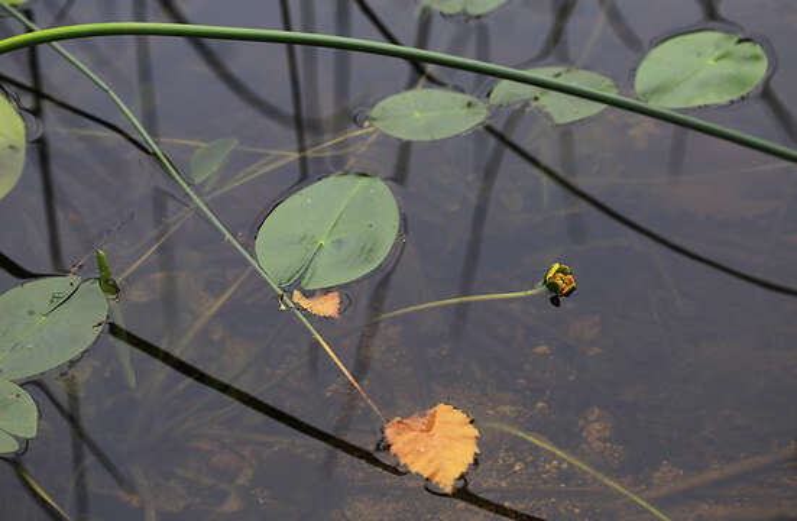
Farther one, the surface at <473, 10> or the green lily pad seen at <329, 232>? the surface at <473, 10>
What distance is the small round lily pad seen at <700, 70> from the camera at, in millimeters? Approximately 712 millimeters.
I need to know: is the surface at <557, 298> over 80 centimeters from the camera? Nope.
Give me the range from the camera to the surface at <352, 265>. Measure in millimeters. The camera is 616 millimeters from the surface at <352, 265>.
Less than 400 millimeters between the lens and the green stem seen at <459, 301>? Nope.
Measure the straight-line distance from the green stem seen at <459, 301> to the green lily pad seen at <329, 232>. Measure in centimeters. Straight line: 8.7 centimeters.
